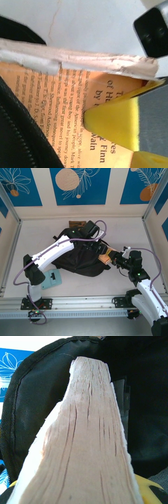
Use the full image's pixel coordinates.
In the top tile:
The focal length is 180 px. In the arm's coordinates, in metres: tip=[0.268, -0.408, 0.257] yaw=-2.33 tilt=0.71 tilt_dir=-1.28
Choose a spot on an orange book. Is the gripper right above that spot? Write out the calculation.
Orange book: pixel (50, 93)
Where the gripper would land: (9, 131)
Error right in the image: about 0.005 m
Error up in the image: about 0.039 m
Image right, in the arm's axes = (cos(yaw), sin(yaw)) = (cos(-2.33), sin(-2.33)) = (-0.688, -0.725)
Image up, in the arm's axes = (-sin(yaw), cos(yaw)) = (0.725, -0.688)
Move = error right * image right + error up * image up = 0.005 * (-0.688, -0.725) + 0.039 * (0.725, -0.688) = (0.025, -0.030) m
Target = tip + move = (0.268, -0.408) + (0.025, -0.030) = (0.293, -0.438) m
Distance to move = sqrt(0.025^2 + (-0.030)^2) = 0.039 m
Lined up (within 0.02 m)? 0.039 >= 0.02, so no
